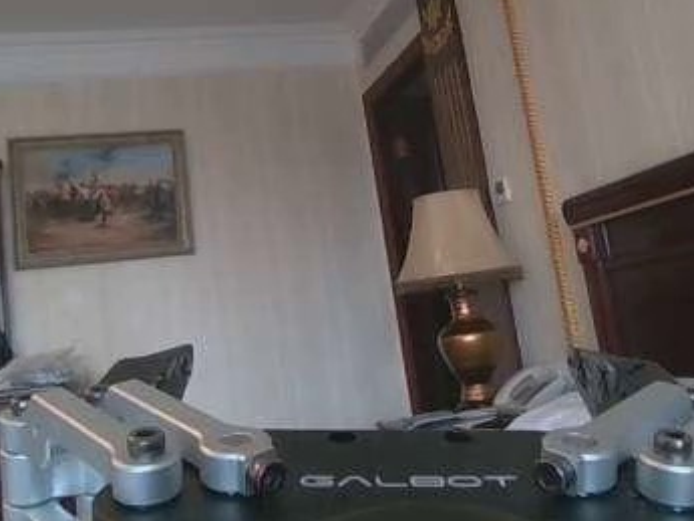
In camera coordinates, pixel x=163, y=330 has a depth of 372 cm.
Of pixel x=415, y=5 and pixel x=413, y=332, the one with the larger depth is pixel x=413, y=332.
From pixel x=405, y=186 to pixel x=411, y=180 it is 4 cm.
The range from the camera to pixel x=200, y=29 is 391 cm.
